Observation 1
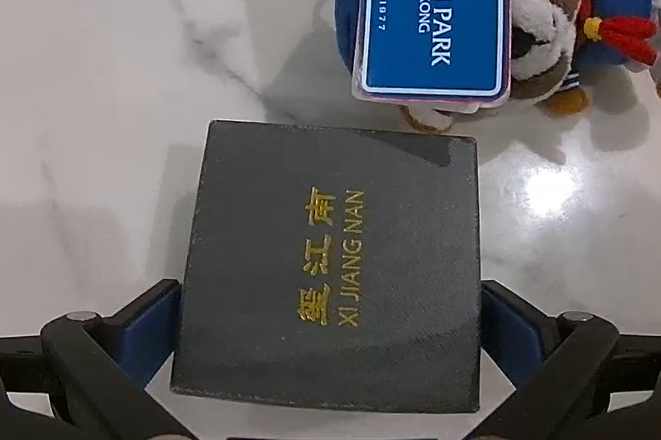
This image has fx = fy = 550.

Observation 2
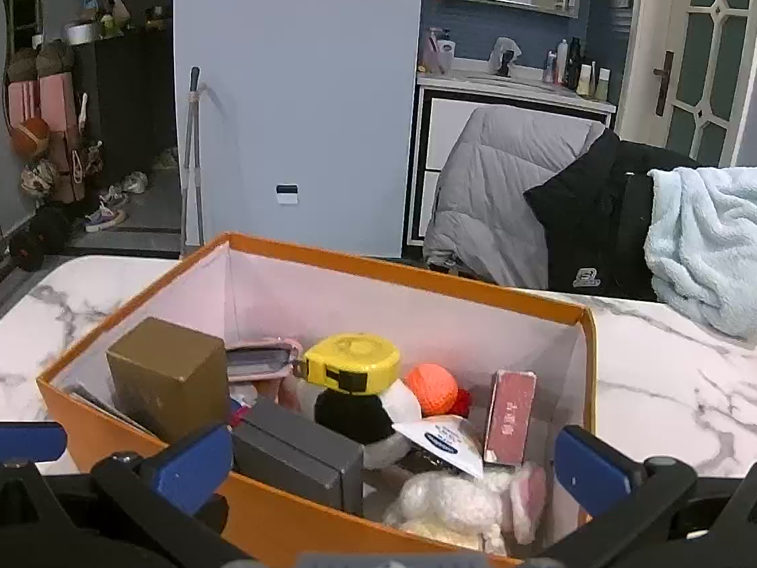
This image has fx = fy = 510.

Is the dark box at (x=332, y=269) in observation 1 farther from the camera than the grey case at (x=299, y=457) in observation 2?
No.
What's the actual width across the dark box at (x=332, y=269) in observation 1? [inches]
2.8
